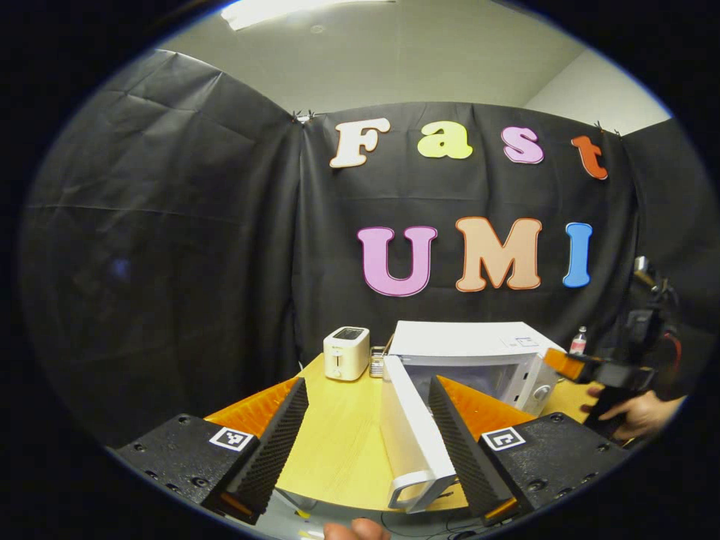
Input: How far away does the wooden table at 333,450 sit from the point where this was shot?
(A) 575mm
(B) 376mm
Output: (B) 376mm
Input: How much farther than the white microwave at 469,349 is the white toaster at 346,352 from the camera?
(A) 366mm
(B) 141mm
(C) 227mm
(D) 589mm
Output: (C) 227mm
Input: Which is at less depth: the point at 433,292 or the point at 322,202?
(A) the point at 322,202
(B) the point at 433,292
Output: (B) the point at 433,292
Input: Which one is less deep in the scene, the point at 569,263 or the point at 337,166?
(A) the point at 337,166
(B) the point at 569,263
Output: (B) the point at 569,263
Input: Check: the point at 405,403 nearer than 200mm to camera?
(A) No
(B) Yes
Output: (A) No
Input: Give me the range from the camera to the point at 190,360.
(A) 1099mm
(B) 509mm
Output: (B) 509mm
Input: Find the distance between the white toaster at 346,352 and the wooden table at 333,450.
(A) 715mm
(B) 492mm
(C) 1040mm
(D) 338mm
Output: (D) 338mm
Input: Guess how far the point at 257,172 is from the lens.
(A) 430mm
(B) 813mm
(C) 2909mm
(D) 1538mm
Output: (B) 813mm
